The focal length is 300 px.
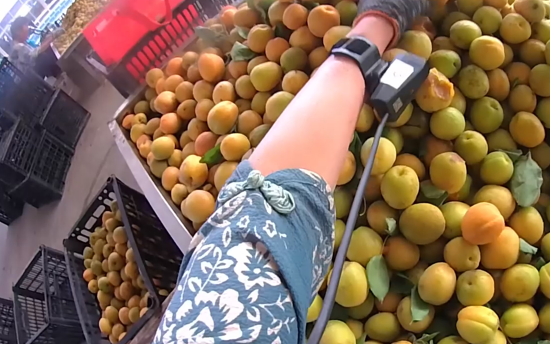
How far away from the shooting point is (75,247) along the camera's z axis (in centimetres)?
85.6

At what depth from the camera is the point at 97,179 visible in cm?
138.6

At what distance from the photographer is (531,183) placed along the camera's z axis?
9.55 inches

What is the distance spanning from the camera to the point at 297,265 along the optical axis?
0.571ft

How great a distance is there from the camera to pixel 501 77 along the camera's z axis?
0.958ft

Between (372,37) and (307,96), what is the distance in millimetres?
113

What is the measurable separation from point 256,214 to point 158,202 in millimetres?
348

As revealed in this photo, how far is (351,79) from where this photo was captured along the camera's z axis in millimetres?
253

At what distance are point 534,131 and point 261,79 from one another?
37.5cm

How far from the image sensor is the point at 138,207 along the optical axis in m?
0.898

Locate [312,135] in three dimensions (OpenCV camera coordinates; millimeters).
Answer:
(27, -27, 222)

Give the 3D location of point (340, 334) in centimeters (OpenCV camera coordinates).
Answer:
(6.2, 16.7, 27.5)

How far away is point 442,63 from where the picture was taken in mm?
310

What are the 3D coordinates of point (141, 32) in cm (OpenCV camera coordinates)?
(-31.9, -32.0, 59.6)

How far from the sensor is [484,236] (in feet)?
0.770
